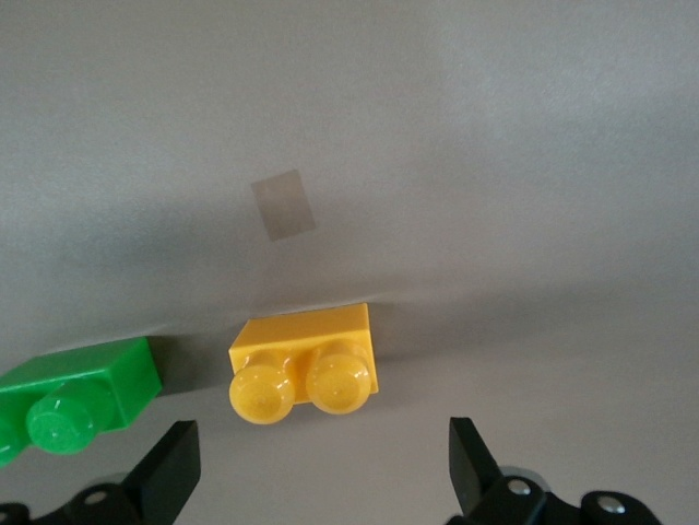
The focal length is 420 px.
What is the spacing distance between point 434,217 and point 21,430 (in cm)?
20.3

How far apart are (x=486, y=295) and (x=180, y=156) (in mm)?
165

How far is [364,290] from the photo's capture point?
0.707 ft

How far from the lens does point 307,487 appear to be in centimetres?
23.9

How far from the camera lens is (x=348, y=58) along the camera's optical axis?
0.191m

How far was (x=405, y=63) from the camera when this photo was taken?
0.632 ft

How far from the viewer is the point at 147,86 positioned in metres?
0.192

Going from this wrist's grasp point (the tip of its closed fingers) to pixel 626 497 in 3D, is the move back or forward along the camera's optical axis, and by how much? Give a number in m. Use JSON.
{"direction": "back", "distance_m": 0.068}

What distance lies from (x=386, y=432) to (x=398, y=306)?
73 mm

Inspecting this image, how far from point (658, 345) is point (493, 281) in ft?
0.323

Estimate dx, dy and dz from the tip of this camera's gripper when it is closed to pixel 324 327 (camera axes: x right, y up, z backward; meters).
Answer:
(-0.002, 0.035, -0.029)

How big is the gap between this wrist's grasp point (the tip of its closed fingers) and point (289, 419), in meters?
0.073

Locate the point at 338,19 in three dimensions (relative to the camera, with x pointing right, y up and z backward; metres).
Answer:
(-0.007, 0.111, -0.188)

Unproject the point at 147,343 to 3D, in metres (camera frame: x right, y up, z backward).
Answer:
(-0.107, -0.040, -0.219)

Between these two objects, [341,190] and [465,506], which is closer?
[465,506]

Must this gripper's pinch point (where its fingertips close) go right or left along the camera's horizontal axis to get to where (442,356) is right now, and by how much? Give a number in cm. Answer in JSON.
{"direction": "right", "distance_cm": 5.8}

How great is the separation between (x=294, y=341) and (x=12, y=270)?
0.490 feet

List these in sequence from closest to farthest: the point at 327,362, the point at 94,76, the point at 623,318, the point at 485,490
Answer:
the point at 485,490 → the point at 327,362 → the point at 94,76 → the point at 623,318

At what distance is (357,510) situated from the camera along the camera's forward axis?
24.3 cm

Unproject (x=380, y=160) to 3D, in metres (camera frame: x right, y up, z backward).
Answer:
(0.013, 0.051, -0.202)

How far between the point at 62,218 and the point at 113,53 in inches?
3.20

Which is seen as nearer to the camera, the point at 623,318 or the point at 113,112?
the point at 113,112

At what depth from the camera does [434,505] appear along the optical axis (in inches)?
9.58

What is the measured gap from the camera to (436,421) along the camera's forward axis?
23.2 centimetres

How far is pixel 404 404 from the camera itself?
0.229 m

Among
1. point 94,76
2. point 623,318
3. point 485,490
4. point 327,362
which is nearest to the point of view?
point 485,490

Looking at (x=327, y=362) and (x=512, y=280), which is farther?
(x=512, y=280)
